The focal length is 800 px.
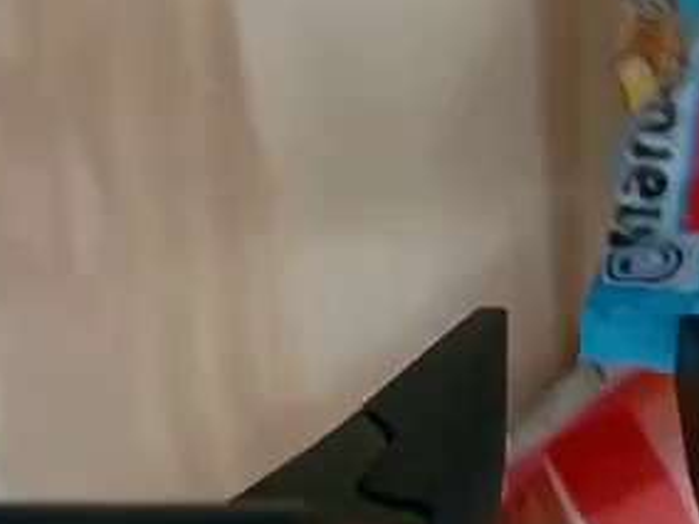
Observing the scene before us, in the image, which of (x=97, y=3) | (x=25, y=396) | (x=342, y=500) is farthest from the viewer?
(x=25, y=396)

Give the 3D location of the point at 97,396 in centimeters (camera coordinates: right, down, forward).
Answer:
(-3.6, 2.0, 13.0)

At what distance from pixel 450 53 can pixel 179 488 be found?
0.082m

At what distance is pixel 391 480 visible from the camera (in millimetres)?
63

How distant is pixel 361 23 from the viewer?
0.368 ft

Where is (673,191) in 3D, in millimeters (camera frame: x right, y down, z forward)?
(40, -9, 94)

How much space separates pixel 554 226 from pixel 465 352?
0.050 metres

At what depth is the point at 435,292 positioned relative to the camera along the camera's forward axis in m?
0.133

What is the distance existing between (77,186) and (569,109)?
72 mm

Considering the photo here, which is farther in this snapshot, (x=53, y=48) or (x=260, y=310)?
(x=260, y=310)

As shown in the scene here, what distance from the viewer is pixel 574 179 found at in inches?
5.05

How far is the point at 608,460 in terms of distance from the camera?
0.396 ft

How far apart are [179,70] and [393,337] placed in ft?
0.176

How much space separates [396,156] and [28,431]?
2.63 inches

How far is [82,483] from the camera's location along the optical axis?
0.136 m

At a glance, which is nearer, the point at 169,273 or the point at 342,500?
the point at 342,500

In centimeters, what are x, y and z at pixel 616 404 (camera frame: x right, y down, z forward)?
(4.2, 2.3, 12.3)

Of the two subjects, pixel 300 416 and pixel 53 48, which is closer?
pixel 53 48

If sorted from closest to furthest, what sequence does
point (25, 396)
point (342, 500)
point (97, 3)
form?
point (342, 500) → point (97, 3) → point (25, 396)

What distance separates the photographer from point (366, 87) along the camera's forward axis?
0.381 ft

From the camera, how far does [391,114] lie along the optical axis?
0.389 feet

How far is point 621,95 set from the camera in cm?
12.3
